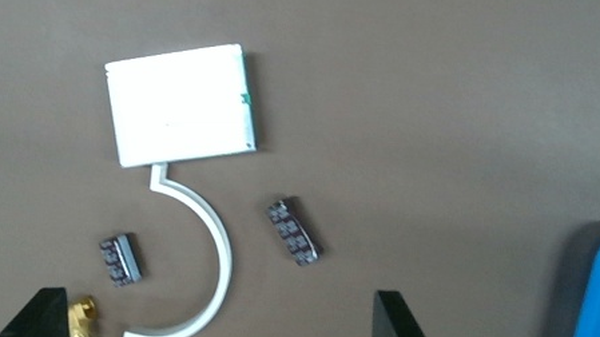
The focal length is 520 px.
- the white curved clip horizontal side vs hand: left
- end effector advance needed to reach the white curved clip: 34.0 cm
